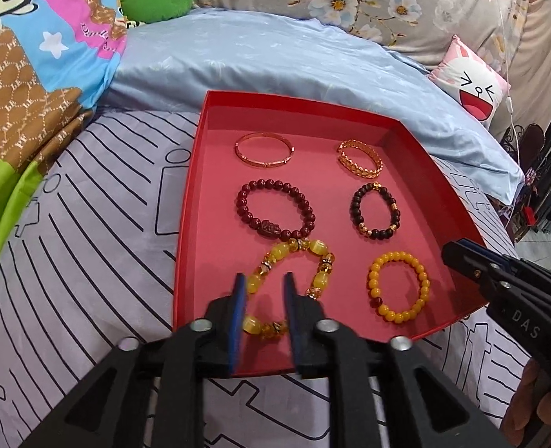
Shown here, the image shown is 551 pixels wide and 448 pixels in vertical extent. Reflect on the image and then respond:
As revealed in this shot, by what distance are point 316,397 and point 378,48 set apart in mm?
1165

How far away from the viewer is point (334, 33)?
0.738m

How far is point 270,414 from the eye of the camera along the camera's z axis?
0.353ft

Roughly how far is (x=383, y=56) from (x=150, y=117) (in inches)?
36.57

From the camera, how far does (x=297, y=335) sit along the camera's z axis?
76 millimetres

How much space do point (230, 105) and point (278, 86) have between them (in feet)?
0.462

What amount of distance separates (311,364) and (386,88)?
1.718 ft

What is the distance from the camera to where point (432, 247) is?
8.13 inches

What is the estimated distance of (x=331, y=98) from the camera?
1.128 ft

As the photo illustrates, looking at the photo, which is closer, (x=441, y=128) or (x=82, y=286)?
(x=82, y=286)

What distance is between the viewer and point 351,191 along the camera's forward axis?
23.1 centimetres

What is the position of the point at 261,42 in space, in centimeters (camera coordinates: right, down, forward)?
(-2.7, -41.0, 43.3)

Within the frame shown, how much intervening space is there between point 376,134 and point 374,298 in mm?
214

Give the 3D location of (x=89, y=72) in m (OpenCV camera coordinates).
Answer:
(-0.280, -0.229, 0.228)

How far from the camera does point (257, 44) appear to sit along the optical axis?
41.2 centimetres

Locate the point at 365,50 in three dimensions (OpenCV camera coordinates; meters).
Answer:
(0.352, -0.650, 0.693)

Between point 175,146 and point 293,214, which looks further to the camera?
point 175,146

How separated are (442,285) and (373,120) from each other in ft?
0.672

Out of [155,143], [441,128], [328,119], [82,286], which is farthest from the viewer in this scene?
[441,128]

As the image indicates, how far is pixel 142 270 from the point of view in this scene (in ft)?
0.472

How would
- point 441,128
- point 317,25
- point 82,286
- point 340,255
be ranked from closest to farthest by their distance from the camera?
point 82,286
point 340,255
point 441,128
point 317,25

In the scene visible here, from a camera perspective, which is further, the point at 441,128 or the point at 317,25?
the point at 317,25

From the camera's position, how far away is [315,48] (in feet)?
1.636
